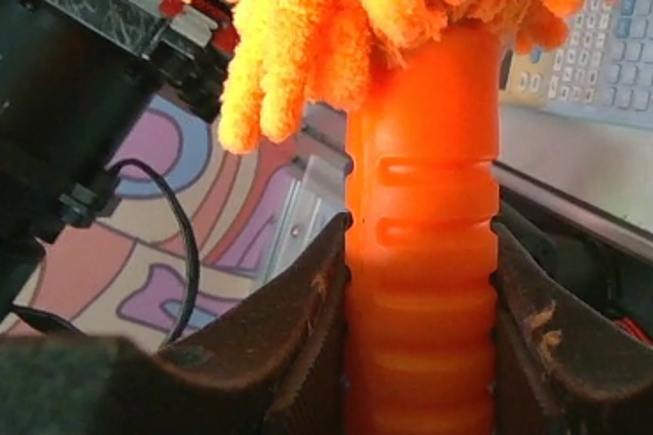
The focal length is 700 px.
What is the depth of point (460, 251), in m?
0.105
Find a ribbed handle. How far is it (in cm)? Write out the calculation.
Pixel: (423, 197)
Edge pixels: (349, 297), (494, 298)
Size in pixels = √((494 − 349)² + (298 − 297)²) = 145 px
Actual size ≈ 2.2 cm
Distance = focal length × actual size ÷ size in pixels = 700 × 2.2 ÷ 145 = 10.6 cm
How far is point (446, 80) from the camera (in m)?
0.104
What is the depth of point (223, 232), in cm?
61.0
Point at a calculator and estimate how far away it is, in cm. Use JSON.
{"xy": [629, 66], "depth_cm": 38.5}
